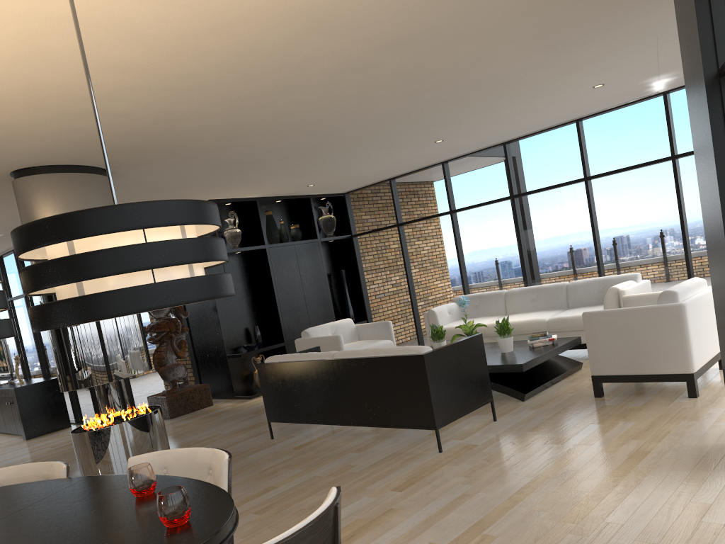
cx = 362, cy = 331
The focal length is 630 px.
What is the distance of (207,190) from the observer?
24.8 feet

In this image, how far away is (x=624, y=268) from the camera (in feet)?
24.4

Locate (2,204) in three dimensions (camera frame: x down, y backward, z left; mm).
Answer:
(-1271, -6230, 3589)

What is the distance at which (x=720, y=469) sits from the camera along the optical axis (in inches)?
135

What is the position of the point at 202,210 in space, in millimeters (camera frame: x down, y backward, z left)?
(-317, -1627, 417)

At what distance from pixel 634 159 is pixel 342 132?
352 centimetres

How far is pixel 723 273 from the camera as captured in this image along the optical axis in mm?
3244

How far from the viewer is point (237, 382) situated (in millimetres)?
8814

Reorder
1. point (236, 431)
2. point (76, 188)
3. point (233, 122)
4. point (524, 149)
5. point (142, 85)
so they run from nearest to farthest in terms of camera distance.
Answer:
1. point (142, 85)
2. point (233, 122)
3. point (76, 188)
4. point (236, 431)
5. point (524, 149)

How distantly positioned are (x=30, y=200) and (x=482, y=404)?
13.2ft

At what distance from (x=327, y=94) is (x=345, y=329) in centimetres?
405

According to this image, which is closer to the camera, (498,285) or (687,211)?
(687,211)

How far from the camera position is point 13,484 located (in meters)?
3.00

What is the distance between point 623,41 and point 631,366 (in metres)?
2.49

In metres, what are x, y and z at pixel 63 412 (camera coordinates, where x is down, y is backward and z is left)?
(1.16, -8.97, 4.30)

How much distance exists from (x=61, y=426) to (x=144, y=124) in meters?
5.97

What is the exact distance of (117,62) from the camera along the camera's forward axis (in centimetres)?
330

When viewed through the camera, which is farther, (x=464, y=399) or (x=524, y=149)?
(x=524, y=149)

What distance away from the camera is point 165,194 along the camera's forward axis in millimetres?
7332

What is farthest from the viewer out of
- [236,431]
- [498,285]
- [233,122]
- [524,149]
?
[498,285]

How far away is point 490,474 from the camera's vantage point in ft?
13.2

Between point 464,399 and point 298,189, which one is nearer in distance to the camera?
point 464,399

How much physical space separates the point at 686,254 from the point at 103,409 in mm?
6187
